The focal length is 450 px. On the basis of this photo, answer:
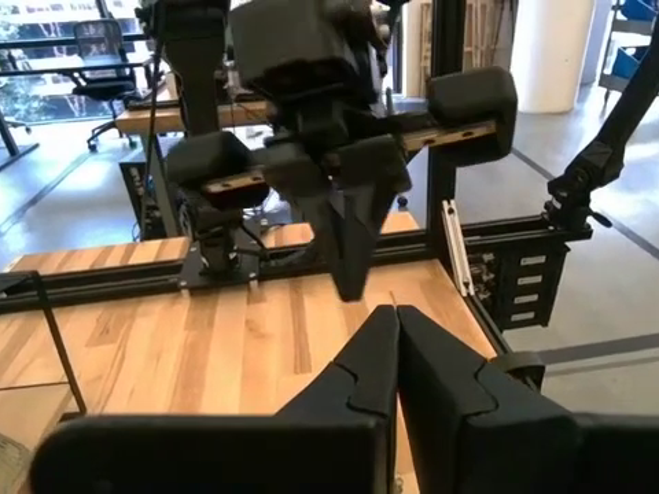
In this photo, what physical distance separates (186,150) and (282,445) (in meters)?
0.244

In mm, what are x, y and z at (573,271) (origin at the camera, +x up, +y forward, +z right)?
(-121, 2152, 1224)

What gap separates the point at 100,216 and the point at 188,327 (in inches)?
105.44

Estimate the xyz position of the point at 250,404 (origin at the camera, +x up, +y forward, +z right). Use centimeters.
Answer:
(-18.5, 52.6, -9.2)

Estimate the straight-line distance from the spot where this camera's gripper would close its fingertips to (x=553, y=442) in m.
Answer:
0.073

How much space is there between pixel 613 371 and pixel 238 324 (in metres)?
1.548

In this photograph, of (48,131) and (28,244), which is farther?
(48,131)

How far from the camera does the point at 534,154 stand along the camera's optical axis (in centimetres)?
354.4

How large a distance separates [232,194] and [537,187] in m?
3.092

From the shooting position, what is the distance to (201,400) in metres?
0.540

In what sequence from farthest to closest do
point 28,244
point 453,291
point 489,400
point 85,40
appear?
point 85,40
point 28,244
point 453,291
point 489,400

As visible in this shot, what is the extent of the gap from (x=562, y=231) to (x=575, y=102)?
184.09 inches

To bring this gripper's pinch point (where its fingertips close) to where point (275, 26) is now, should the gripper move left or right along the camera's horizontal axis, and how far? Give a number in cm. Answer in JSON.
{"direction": "left", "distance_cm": 4.1}

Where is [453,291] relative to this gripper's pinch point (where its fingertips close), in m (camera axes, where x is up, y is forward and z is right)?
(-0.050, 0.572, 0.177)

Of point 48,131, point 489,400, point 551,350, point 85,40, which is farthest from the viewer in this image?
point 48,131

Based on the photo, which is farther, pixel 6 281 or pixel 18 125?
pixel 18 125

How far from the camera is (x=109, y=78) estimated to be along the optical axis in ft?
12.919

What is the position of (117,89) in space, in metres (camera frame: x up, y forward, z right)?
(1.356, 3.945, -1.825)

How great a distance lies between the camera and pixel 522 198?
2.826m

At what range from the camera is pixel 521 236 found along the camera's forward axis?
76.4 centimetres

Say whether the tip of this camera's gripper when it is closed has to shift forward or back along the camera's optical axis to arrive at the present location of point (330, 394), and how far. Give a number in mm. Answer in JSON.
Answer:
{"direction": "back", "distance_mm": 45}

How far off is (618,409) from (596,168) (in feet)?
3.768

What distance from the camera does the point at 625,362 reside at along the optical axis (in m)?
1.615

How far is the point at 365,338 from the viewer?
8.5cm

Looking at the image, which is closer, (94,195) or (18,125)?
(94,195)

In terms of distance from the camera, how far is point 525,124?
4.261m

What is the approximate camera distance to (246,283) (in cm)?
73.8
